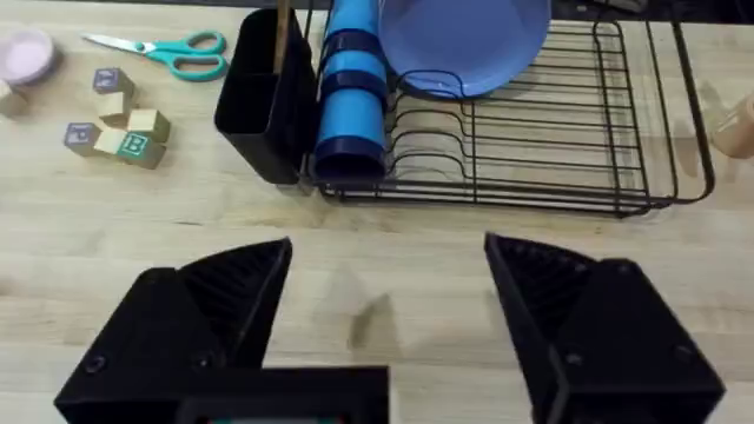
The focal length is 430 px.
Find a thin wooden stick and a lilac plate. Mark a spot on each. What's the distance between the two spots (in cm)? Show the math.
Thin wooden stick: at (283, 34), depth ≈ 40.8 cm
Lilac plate: at (473, 42), depth ≈ 48.5 cm
Difference across the image ≈ 19.7 cm
Depth difference = 48.5 - 40.8 = 7.7 cm
Distance = √(difference across the image² + depth difference²) = √(19.7² + 7.7²) = 21.2 cm
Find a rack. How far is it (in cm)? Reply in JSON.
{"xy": [531, 140], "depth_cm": 52.1}
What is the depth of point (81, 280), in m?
0.464
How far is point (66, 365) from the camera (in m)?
0.433
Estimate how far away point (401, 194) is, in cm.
49.6
